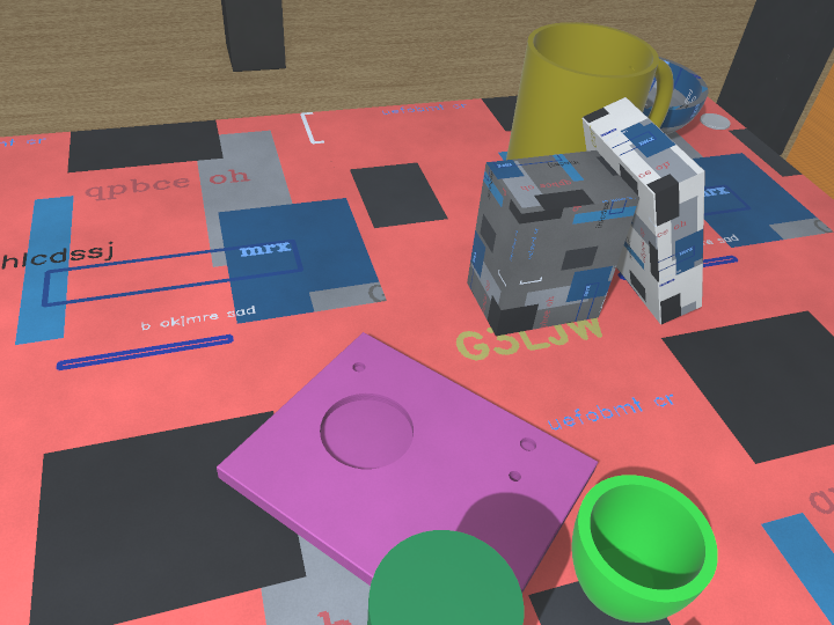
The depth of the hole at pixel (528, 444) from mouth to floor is 0.3 centimetres.
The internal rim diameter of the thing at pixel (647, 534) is 4.0 centimetres.
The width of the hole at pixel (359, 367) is 0.6 centimetres.
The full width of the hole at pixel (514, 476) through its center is 0.5 centimetres.
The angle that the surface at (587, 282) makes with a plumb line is 0 degrees.
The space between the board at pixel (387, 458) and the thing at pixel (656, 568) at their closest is 0.9 centimetres.
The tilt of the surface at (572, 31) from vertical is 0 degrees.
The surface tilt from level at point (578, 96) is 90 degrees.
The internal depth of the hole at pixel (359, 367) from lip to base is 0.3 centimetres.
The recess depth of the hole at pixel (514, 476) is 0.5 centimetres.
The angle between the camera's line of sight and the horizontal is 44 degrees.
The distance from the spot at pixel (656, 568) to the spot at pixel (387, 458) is 11.5 centimetres.
